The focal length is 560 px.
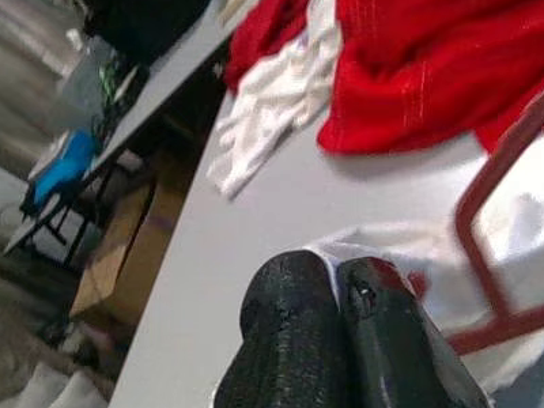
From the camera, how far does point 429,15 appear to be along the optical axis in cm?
38.9

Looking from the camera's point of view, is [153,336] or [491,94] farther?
[153,336]

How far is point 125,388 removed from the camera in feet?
2.008

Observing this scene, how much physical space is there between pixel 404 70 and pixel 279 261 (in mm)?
348

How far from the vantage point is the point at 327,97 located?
58.6cm

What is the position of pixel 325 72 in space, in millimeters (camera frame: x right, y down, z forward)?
(56, -135, 582)

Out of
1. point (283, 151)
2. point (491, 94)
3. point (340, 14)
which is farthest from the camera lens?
point (283, 151)

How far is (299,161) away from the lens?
57.3 centimetres

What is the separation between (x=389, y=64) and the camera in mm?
424

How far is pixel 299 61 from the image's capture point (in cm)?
66.2

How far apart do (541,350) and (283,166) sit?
1.256ft

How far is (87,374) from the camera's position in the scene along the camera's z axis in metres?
1.107

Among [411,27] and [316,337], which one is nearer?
[316,337]

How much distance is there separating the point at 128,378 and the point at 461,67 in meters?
0.479

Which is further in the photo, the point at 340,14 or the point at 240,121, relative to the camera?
the point at 240,121

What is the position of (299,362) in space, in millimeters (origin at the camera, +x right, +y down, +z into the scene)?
(3, 18, 63)

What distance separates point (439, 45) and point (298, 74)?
268mm

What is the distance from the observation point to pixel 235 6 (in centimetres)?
113.0

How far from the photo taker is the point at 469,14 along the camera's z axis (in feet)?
1.241

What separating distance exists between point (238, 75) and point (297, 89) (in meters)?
0.250

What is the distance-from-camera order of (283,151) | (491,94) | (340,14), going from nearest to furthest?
(491,94)
(340,14)
(283,151)

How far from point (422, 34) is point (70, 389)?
3.226 feet

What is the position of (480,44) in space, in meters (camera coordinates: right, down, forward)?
(0.135, -0.103, 0.360)
